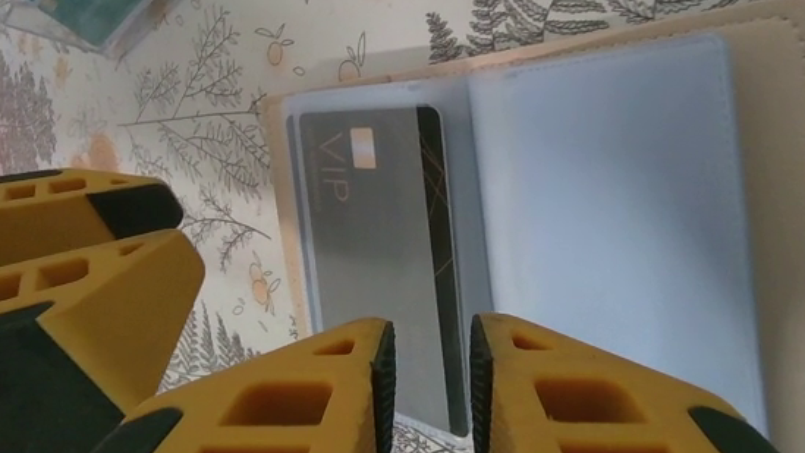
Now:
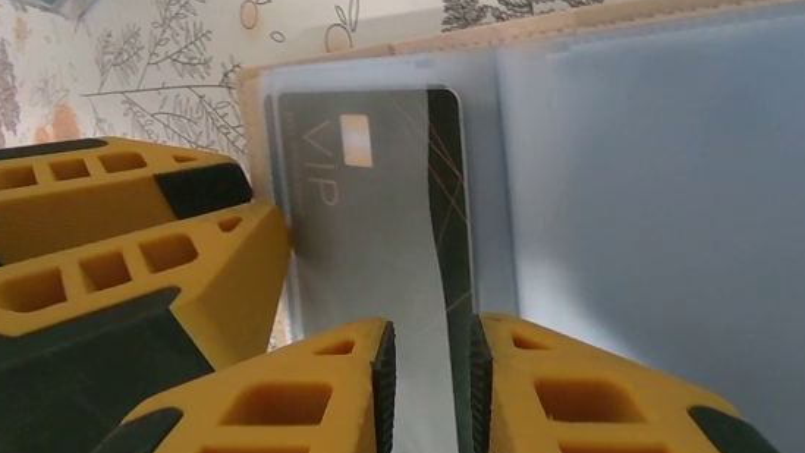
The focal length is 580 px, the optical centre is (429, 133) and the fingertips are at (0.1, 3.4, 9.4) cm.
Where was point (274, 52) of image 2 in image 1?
[296, 82]
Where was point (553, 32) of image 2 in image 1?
[508, 64]
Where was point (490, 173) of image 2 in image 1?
[466, 171]
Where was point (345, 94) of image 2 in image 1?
[353, 113]
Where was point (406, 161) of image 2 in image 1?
[404, 163]
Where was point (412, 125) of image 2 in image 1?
[407, 135]
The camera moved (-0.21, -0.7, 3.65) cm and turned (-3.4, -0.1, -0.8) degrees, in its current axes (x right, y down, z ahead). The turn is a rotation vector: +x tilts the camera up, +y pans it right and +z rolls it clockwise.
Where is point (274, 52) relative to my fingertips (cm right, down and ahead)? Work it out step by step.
Same point in image 1: (296, 82)
Lens distortion: small
Corrected for the turn = (296, 82) rotated by (3.4, 0.1, 0.8) degrees = (297, 45)
Shift in x = 297 − 274 = 23 px
Pixels from centre = 297 − 429 = -132 px
Depth = (focal length × move right − pixels from centre × move ahead) / shift = (580 × (-0.21) − (-132) × 3.65) / 23 = (-121.8 − (-481.8)) / 23 = 360 / 23 = 15.7 cm
Right of the camera = (x − centre x) × depth / focal length = (274 − 429) × 15.7 / 580 = -4.2 cm
Down from the camera = (y − centre y) × depth / focal length = (52 − 133) × 15.7 / 580 = -2.2 cm
Offset = (right, down, depth) − fingertips = (-4.2, -2.2, 15.7) − (0.1, 3.4, 9.4) = (-4.3, -5.6, 6.3) cm
Would closing now pinch that exact spot? no
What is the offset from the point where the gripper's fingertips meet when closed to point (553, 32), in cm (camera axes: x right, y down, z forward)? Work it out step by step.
Same point in image 1: (508, 64)
Lens distortion: small
Corrected for the turn = (508, 64) rotated by (3.4, 0.1, 0.8) degrees = (511, 30)
Shift in x = 511 − 553 = -42 px
Pixels from centre = 511 − 429 = 82 px
Depth = (focal length × move right − pixels from centre × move ahead) / shift = (580 × (-0.21) − 82 × 3.65) / (-42) = (-121.8 − 299.3) / (-42) = -421.1 / (-42) = 10.0 cm
Right of the camera = (x − centre x) × depth / focal length = (553 − 429) × 10.0 / 580 = 2.1 cm
Down from the camera = (y − centre y) × depth / focal length = (32 − 133) × 10.0 / 580 = -1.7 cm
Offset = (right, down, depth) − fingertips = (2.1, -1.7, 10.0) − (0.1, 3.4, 9.4) = (2.0, -5.1, 0.6) cm
Would closing now pinch that exact spot? no
